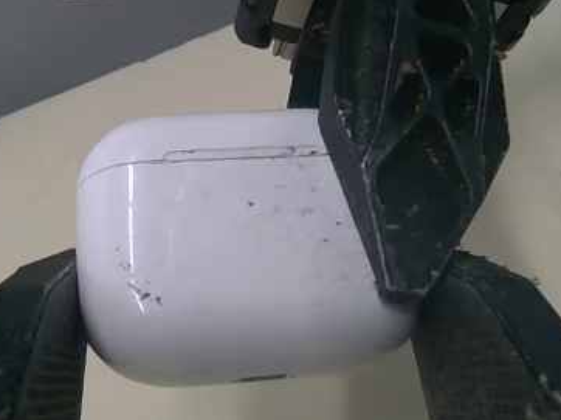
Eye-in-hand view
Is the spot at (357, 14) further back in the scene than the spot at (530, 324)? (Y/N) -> Y
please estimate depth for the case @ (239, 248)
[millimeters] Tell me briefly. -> I'd say 85 millimetres.
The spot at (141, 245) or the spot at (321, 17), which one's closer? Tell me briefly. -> The spot at (141, 245), by the look of it.
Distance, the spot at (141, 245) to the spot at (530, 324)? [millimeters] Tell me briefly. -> Best guess: 49 millimetres.
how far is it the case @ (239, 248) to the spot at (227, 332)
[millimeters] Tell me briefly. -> Estimated: 12 millimetres.
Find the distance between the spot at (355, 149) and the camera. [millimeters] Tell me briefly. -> About 84 millimetres from the camera.
